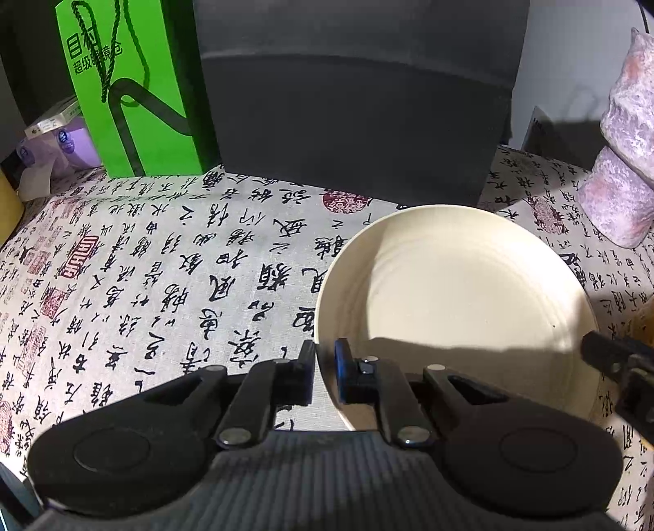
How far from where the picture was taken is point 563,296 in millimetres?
177

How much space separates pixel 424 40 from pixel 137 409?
0.787ft

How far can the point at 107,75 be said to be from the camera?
0.219m

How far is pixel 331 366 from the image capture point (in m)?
0.158

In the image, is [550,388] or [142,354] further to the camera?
[142,354]

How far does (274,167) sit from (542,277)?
261 millimetres

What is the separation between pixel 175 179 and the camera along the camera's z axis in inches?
12.58

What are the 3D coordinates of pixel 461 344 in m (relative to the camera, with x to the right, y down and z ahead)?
(0.089, 0.047, 0.183)

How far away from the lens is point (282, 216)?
265mm

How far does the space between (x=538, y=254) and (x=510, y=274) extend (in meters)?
0.029

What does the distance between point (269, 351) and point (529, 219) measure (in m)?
0.272

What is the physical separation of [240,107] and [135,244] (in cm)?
16.6

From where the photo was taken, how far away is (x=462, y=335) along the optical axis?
18.6 cm

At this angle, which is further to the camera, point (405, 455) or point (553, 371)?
point (553, 371)

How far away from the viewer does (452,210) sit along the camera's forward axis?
215 mm

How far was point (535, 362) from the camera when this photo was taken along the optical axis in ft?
0.547

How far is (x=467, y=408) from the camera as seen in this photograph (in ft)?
0.220

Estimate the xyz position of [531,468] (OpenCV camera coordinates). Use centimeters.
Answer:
(4.2, 4.0, 4.1)

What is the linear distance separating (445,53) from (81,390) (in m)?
0.362

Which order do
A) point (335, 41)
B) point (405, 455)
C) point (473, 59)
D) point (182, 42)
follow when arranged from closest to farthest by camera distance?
1. point (405, 455)
2. point (473, 59)
3. point (335, 41)
4. point (182, 42)

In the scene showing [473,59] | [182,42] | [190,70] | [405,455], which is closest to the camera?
[405,455]

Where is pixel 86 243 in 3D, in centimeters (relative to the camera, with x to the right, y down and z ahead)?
(-26.8, -3.2, 26.5)
